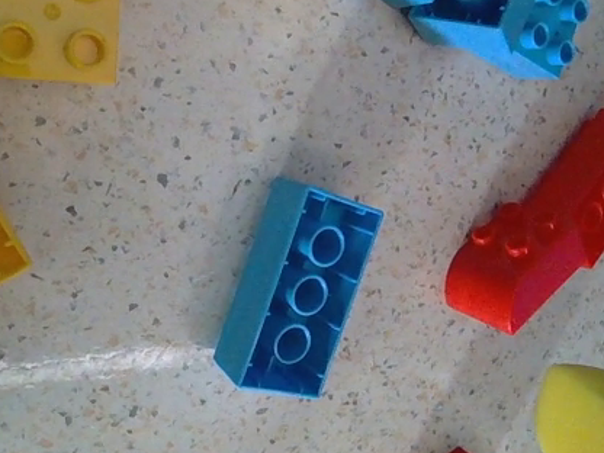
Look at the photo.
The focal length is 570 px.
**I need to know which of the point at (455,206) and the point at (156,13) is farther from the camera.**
The point at (455,206)

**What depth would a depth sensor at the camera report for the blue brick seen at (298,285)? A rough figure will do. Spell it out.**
One hundred seventy-four millimetres

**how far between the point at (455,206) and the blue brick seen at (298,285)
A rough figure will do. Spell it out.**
Ninety millimetres

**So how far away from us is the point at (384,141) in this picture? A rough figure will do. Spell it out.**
Two hundred seven millimetres

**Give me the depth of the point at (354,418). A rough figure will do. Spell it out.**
Two hundred thirty-one millimetres

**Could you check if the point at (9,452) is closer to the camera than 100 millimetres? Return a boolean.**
False

